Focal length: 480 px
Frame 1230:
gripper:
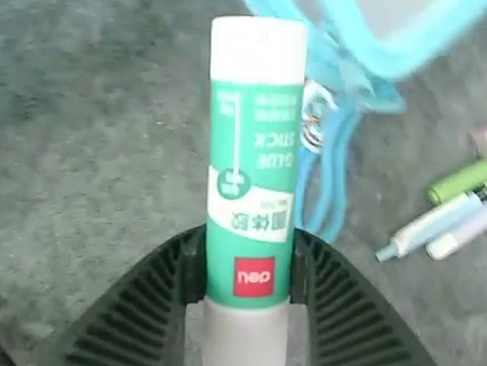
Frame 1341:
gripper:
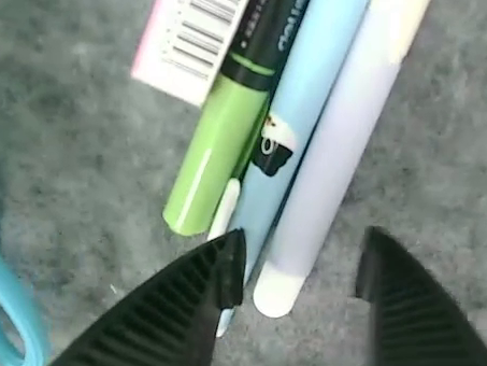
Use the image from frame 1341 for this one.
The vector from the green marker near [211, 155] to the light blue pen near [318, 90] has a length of 29 millimeters.
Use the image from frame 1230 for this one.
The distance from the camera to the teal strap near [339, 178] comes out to 262 millimeters.
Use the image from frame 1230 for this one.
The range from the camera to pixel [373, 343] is 90 millimeters.
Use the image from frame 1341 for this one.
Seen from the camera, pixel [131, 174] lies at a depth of 125 millimeters.
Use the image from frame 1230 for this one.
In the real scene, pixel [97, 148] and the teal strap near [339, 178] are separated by 128 millimeters, point to point.
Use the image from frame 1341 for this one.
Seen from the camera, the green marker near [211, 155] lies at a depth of 115 millimeters.
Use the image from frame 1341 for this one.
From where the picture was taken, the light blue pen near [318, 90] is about 108 millimeters away.
